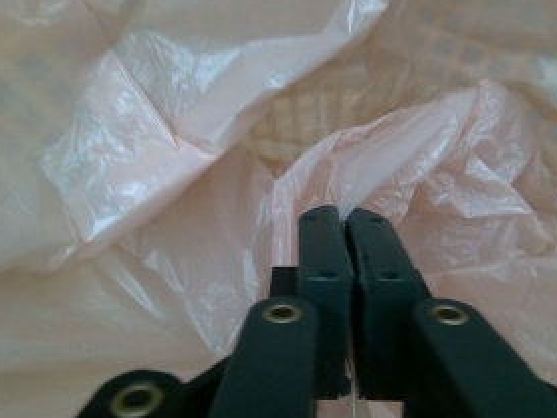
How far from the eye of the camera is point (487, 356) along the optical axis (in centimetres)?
6.0

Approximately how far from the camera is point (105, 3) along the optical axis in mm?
134

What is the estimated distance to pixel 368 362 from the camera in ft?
0.256

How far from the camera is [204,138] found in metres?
0.138

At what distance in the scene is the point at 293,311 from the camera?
73mm

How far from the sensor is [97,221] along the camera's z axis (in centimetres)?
12.6

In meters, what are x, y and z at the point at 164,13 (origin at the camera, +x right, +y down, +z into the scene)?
(-0.034, -0.058, 0.132)

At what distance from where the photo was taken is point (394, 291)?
77mm

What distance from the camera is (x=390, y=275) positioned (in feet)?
0.259

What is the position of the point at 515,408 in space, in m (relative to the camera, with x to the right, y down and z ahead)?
(0.028, 0.024, 0.050)

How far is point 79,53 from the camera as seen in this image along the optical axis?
5.29 inches

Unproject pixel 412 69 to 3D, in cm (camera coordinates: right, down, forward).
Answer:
(5.3, -5.5, 17.2)
